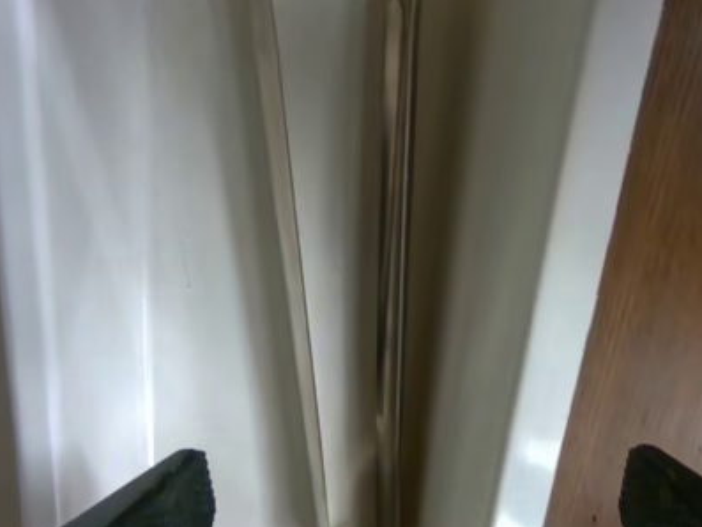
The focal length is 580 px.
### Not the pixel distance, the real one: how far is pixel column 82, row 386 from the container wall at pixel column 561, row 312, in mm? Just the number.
121

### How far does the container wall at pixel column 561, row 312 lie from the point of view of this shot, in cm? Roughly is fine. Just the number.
12

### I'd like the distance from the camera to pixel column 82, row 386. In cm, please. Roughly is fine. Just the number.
16

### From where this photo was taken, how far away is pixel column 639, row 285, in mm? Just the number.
189

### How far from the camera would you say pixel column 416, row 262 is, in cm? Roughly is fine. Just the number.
16

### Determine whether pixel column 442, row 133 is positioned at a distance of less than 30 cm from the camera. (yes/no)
Yes

